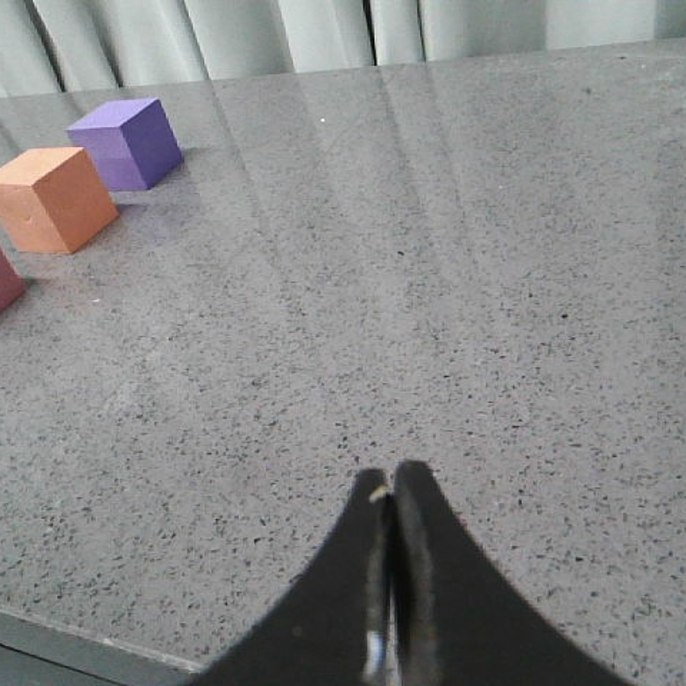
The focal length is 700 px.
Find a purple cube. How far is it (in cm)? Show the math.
Location: (129, 142)
Endpoints: (105, 104), (156, 182)
Size in pixels = √((156 - 105)² + (182 - 104)²) = 93 px
Physical size ≈ 8.6 cm
Distance from the camera = focal length · physical size / size in pixels = 700 · 8.6 / 93 = 64.7 cm
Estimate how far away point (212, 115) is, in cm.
77.6
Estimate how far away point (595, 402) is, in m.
0.308
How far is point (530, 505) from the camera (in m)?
0.274
